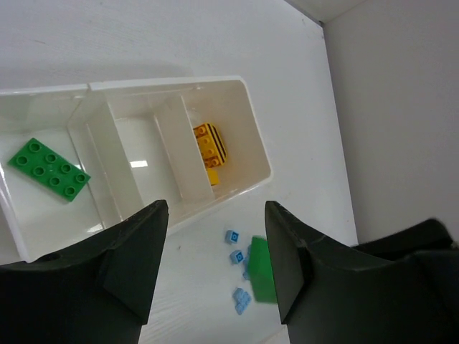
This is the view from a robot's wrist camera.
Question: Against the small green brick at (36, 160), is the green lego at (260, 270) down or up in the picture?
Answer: down

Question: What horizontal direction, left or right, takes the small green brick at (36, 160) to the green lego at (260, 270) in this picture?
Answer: right

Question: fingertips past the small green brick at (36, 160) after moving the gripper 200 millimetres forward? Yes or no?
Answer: yes

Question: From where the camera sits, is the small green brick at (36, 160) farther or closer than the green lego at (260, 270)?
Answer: closer

